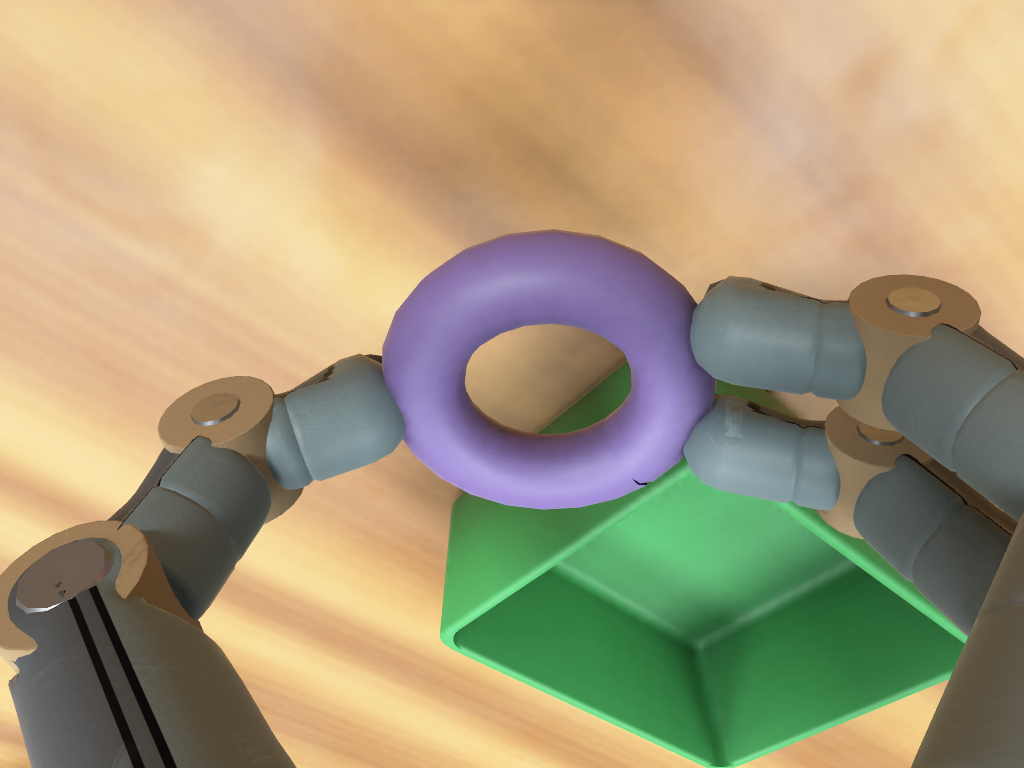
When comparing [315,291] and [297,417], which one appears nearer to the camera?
[297,417]

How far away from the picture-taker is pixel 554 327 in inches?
6.30

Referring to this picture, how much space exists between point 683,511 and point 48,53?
164 millimetres

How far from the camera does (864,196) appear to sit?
141 mm

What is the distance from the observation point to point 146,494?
0.09m

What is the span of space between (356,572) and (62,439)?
0.08 meters

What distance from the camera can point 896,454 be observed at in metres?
0.09

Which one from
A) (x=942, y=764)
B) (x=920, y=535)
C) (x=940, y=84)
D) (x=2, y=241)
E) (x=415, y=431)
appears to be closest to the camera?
(x=942, y=764)

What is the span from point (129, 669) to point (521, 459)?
0.06 metres

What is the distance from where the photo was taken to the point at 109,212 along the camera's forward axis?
0.14m

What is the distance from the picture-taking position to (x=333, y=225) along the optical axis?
0.14 m

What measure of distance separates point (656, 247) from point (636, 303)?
0.194ft

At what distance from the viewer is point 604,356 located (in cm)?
16.5

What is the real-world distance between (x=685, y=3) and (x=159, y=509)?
10.7 cm

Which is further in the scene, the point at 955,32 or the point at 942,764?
the point at 955,32

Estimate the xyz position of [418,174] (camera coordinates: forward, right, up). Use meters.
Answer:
(0.138, -0.017, 0.039)

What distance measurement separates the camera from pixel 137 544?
3.20 inches

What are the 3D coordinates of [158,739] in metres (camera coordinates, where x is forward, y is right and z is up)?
(0.062, -0.029, -0.029)

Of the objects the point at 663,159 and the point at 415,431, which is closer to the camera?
the point at 415,431

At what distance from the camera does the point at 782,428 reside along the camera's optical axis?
0.329 feet

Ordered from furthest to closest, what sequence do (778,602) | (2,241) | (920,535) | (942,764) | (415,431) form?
(778,602) → (2,241) → (415,431) → (920,535) → (942,764)

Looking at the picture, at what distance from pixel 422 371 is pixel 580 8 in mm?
66

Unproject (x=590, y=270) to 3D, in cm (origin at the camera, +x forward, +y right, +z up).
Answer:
(9.1, 0.9, 1.4)
